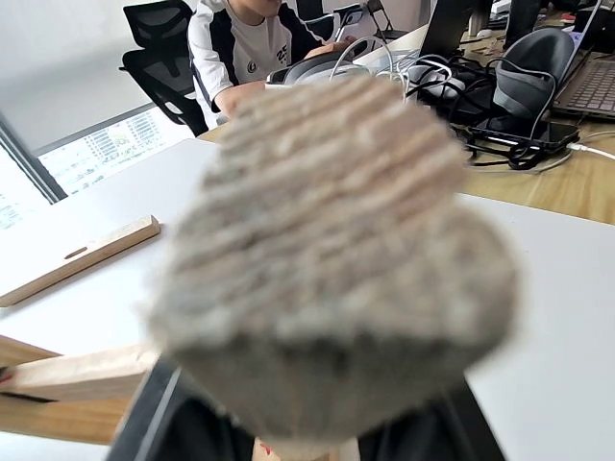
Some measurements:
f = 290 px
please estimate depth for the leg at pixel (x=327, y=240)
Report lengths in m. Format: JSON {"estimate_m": 0.052}
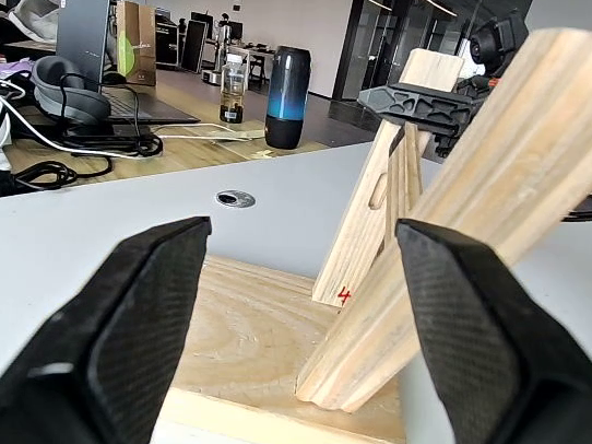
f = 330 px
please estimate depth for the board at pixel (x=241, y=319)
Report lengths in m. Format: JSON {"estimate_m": 0.253}
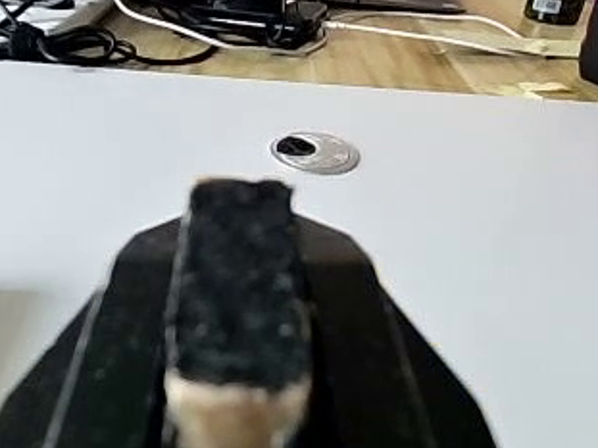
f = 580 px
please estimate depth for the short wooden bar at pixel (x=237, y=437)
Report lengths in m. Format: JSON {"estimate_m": 0.062}
